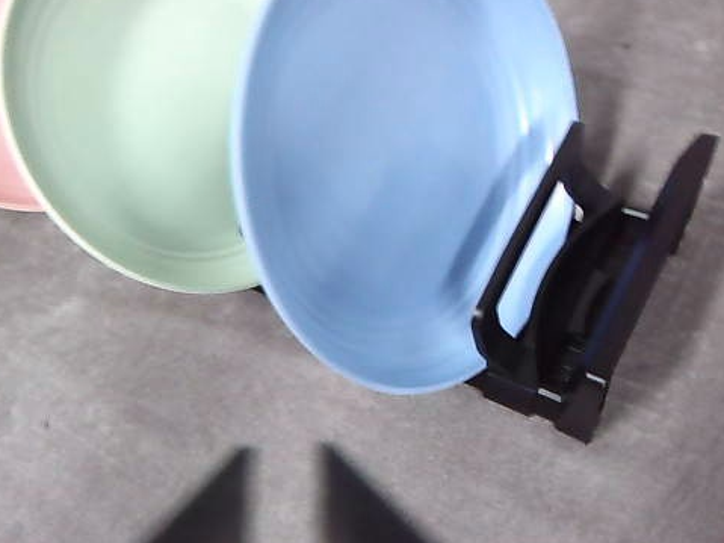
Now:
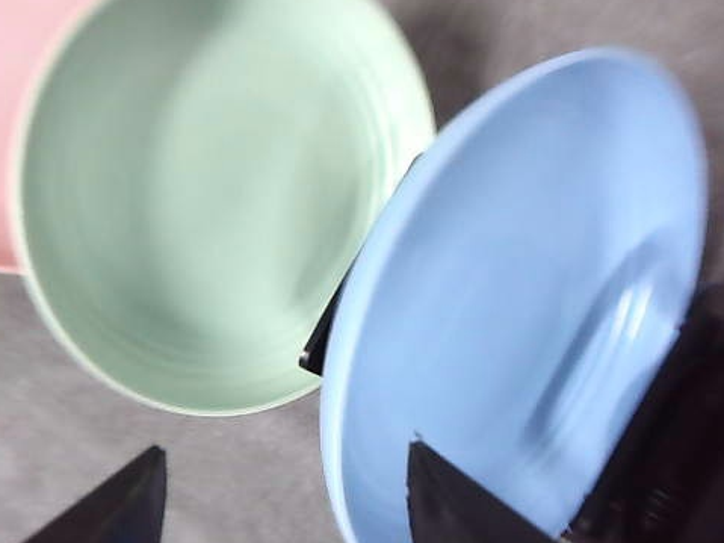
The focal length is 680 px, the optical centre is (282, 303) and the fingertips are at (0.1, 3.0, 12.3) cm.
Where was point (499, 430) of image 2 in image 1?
[419, 279]
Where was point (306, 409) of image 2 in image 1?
[257, 323]
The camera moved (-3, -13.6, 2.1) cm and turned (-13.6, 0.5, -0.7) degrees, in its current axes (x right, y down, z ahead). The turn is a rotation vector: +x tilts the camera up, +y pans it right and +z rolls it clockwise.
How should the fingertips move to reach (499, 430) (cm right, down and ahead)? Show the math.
Same point in image 1: (419, 279)
Lens distortion: small
With the camera's turn undone = (419, 279) rotated by (13.6, -0.5, 0.7) degrees = (419, 115)
Shift in y = 115 - 430 = -315 px
Pixels from centre = 115 - 303 = -188 px
Depth = (focal length × move down - pixels from centre × move ahead) / shift = (680 × (-13.6) - (-188) × 2.1) / (-315) = (-9248 - (-394.8)) / (-315) = -8853.2 / (-315) = 28.1 cm
Right of the camera = (x - centre x) × depth / focal length = (499 - 282) × 28.1 / 680 = 9.0 cm
Down from the camera = (y - centre y) × depth / focal length = (430 - 303) × 28.1 / 680 = 5.2 cm
Offset = (right, down, depth) - fingertips = (9.0, 5.2, 28.1) - (0.1, 3.0, 12.3) = (8.9, 2.2, 15.8) cm
Would the fingertips close on that exact spot? no
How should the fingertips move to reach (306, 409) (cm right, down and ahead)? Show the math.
Same point in image 1: (257, 323)
Lens distortion: small
With the camera's turn undone = (257, 323) rotated by (13.6, -0.5, 0.7) degrees = (251, 159)
Shift in y = 159 - 409 = -250 px
Pixels from centre = 159 - 303 = -144 px
Depth = (focal length × move down - pixels from centre × move ahead) / shift = (680 × (-13.6) - (-144) × 2.1) / (-250) = (-9248 - (-302.4)) / (-250) = -8945.6 / (-250) = 35.8 cm
Right of the camera = (x - centre x) × depth / focal length = (306 - 282) × 35.8 / 680 = 1.3 cm
Down from the camera = (y - centre y) × depth / focal length = (409 - 303) × 35.8 / 680 = 5.6 cm
Offset = (right, down, depth) - fingertips = (1.3, 5.6, 35.8) - (0.1, 3.0, 12.3) = (1.2, 2.6, 23.5) cm
Would the fingertips close on that exact spot? no
